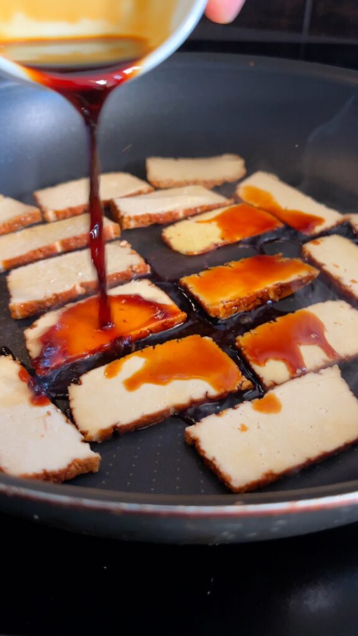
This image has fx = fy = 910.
viewer distance to the rectangular tofu slice at 153,386	35.7 cm
